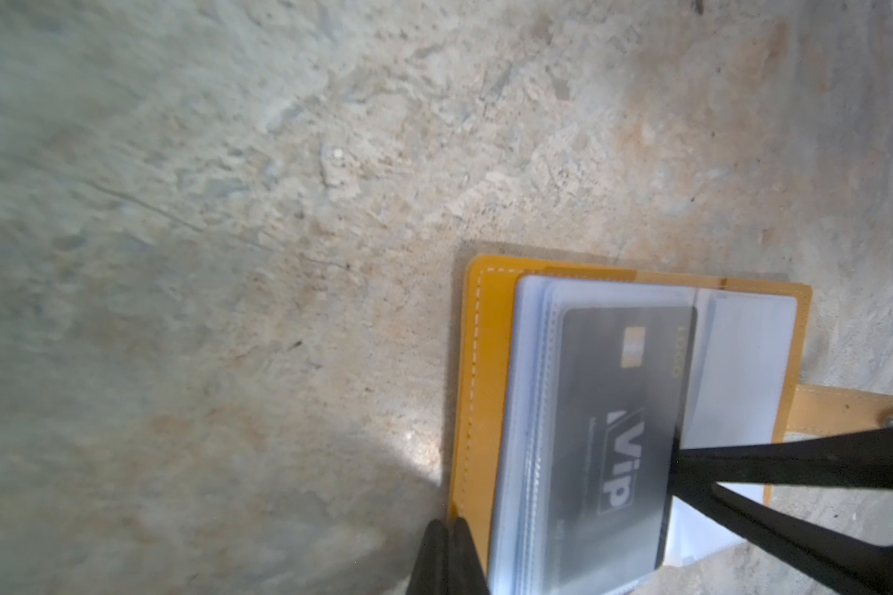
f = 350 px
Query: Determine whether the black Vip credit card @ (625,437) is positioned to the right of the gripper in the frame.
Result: Yes.
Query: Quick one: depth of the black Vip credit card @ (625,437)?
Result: Its depth is about 103 millimetres.
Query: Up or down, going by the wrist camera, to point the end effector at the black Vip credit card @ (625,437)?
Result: Go up.
